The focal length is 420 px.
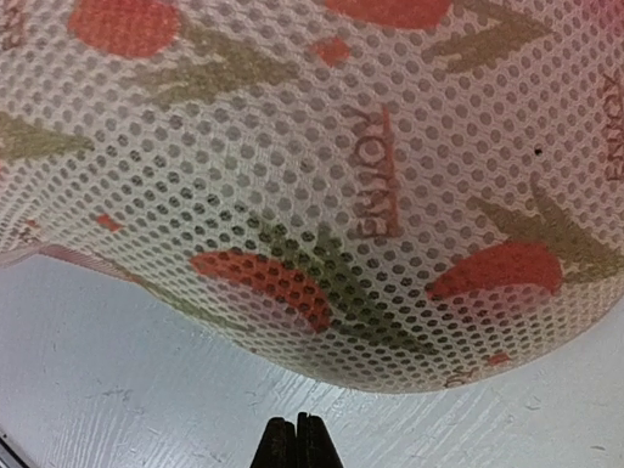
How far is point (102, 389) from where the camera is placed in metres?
0.182

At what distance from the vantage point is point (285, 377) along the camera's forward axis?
15.5cm

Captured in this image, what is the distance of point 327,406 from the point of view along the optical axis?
153 mm

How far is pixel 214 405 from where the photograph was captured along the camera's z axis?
16.5 cm

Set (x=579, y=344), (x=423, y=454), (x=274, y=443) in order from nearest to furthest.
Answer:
(x=274, y=443)
(x=579, y=344)
(x=423, y=454)

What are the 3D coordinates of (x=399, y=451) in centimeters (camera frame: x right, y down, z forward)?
(3.5, 8.7, 14.9)

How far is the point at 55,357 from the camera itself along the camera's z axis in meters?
0.188

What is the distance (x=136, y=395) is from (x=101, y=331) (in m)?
0.035

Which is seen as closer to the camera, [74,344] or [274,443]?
[274,443]

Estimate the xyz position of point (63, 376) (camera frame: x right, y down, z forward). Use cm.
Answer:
(-13.2, 7.7, 18.8)

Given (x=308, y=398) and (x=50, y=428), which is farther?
(x=50, y=428)

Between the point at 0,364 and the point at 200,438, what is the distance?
150 mm

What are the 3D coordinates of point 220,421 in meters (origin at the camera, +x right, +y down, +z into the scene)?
(-0.039, 0.082, 0.166)

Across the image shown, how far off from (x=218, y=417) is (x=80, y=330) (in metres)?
0.080

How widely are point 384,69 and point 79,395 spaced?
0.215 metres

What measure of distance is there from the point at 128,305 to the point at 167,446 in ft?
0.244

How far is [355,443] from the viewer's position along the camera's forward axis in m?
0.153

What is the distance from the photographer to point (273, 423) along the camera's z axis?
0.291ft

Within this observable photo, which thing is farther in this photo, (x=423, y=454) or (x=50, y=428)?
(x=50, y=428)

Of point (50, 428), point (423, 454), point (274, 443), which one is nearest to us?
point (274, 443)

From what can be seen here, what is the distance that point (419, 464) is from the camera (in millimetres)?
148

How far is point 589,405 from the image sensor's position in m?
0.128

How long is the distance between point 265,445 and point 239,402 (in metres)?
0.090
